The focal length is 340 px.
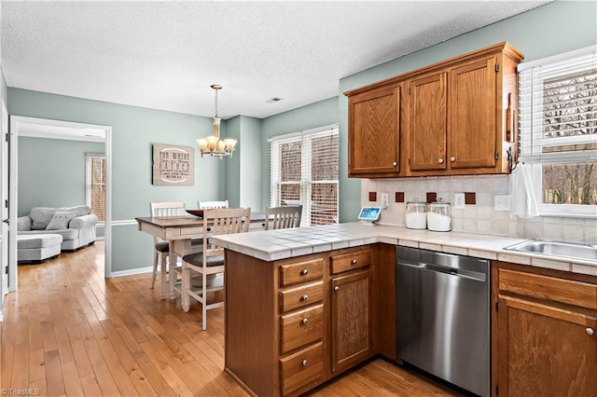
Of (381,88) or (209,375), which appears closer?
(209,375)

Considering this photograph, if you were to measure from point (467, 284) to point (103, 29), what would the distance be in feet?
10.2

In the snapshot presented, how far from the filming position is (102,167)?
8320 mm

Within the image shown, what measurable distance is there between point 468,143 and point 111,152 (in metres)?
4.53

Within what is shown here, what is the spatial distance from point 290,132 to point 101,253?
4.51 metres

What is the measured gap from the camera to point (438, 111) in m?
2.41

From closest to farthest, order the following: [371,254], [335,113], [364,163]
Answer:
[371,254]
[364,163]
[335,113]

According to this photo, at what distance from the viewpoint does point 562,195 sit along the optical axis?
221 centimetres

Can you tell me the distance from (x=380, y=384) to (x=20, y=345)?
274cm

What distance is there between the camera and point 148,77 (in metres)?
3.70

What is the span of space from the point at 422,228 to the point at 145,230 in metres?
2.89

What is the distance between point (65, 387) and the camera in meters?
2.11

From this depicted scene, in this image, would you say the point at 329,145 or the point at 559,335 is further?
the point at 329,145

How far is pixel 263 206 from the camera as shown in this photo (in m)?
5.72

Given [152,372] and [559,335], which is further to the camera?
[152,372]

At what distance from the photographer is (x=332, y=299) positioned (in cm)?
214

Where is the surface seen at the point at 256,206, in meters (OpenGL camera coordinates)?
(-0.71, -0.13, -5.71)

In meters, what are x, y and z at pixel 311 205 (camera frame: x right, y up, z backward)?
(0.18, -0.10, -4.87)

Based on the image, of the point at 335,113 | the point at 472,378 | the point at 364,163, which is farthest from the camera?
the point at 335,113

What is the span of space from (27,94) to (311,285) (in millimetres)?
4394

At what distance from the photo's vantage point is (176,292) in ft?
12.9

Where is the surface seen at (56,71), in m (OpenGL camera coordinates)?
(-2.50, 1.31, -3.52)

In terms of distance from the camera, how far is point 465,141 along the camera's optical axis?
2.28m
